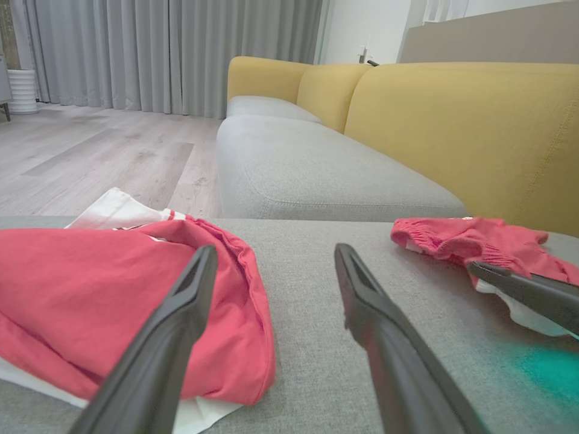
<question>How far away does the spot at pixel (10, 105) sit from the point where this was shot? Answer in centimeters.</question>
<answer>Approximately 228 cm.</answer>
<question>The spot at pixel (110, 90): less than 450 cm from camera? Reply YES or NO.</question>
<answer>YES.</answer>
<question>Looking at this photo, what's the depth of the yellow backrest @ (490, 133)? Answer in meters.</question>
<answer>0.75 m, roughly.</answer>
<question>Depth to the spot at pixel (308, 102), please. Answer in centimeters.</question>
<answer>Estimated at 231 cm.</answer>
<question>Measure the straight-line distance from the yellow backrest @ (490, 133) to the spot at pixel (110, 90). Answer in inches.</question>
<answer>141 in or so.</answer>
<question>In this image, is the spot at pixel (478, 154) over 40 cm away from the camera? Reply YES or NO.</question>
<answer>YES.</answer>
